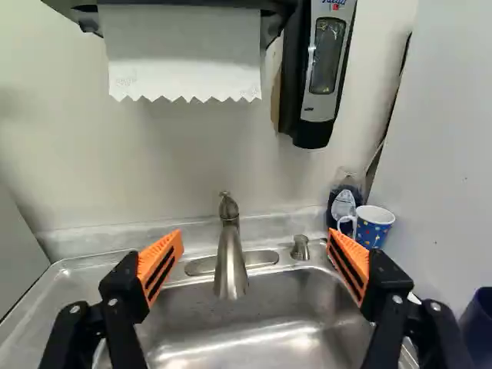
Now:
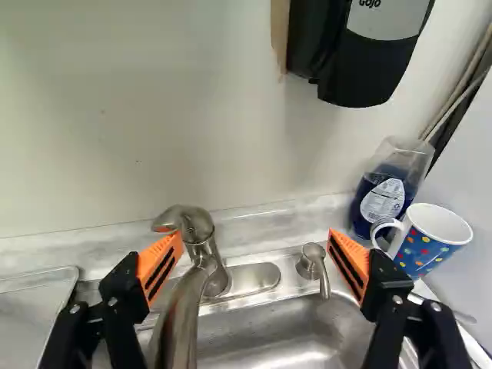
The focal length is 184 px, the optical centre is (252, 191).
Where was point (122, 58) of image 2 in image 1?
[201, 125]
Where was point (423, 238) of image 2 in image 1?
[364, 222]
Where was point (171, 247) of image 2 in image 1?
on the gripper
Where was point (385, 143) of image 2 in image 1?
[340, 170]
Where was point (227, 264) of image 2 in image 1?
[242, 248]
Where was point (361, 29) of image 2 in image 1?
[307, 118]
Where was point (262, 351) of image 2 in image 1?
[266, 325]
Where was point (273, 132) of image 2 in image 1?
[272, 162]
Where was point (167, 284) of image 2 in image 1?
[201, 261]
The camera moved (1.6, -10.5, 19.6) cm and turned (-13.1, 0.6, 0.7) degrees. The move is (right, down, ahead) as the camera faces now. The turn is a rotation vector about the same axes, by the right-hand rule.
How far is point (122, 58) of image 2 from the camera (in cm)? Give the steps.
Same point in image 1: (201, 125)
Lens distortion: small
Corrected for the turn = (201, 125) rotated by (13.1, -0.6, -0.7) degrees = (191, 73)
Shift in x = 191 − 122 = 69 px
Pixels from centre = 191 − 252 = -61 px
Depth = (focal length × move right − pixels from centre × move ahead) / shift = (184 × 1.6 − (-61) × 19.6) / 69 = (294.4 − (-1195.6)) / 69 = 1490 / 69 = 21.6 cm
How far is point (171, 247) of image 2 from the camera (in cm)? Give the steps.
Same point in image 1: it moves with the camera, so can't triangulate
Depth by eye ≈ 15.9 cm
